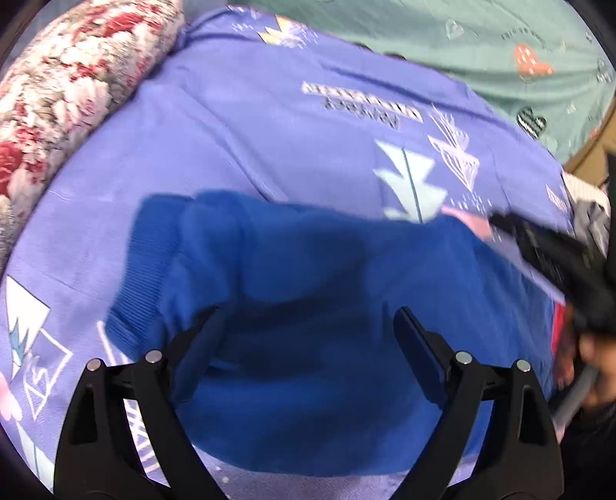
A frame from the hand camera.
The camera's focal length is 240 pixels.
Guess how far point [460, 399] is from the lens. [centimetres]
Approx. 4.8 centimetres
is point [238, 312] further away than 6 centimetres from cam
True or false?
True
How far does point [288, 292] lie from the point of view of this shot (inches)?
Approx. 4.9 inches
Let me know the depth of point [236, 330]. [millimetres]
Approx. 113 millimetres
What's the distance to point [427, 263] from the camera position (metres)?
Approx. 0.165 metres
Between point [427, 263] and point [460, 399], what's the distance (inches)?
Approx. 5.1 inches
